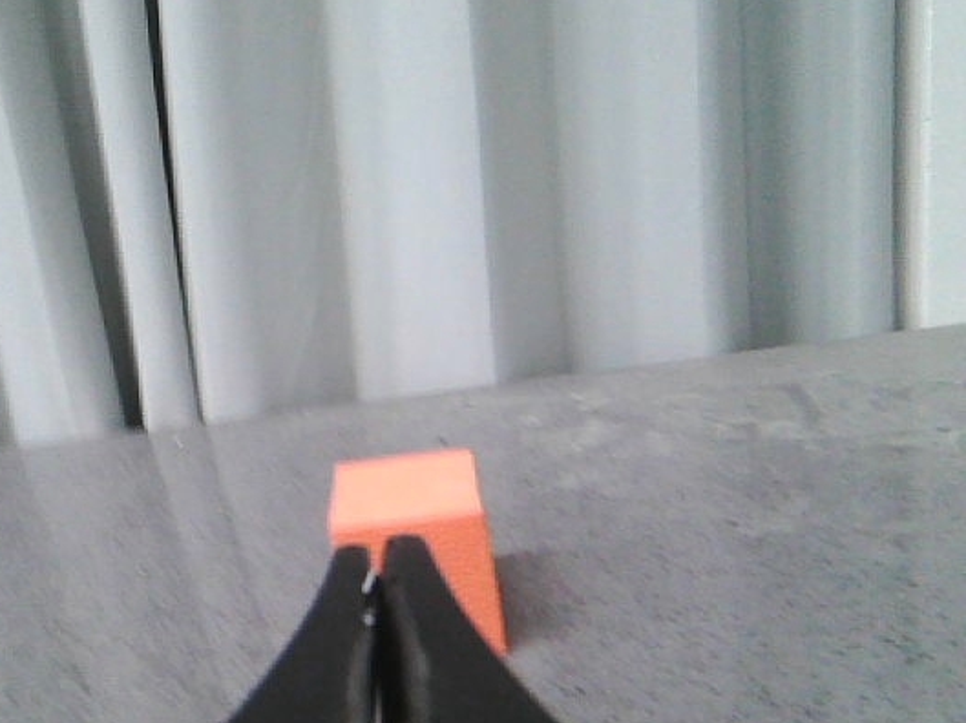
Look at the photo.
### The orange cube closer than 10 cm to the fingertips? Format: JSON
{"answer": false}

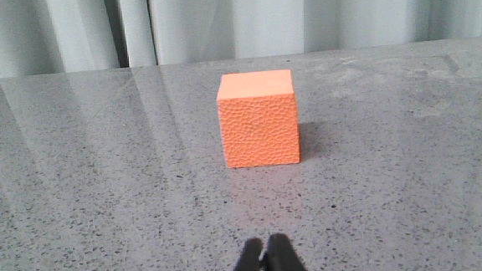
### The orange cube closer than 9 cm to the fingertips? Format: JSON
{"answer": false}

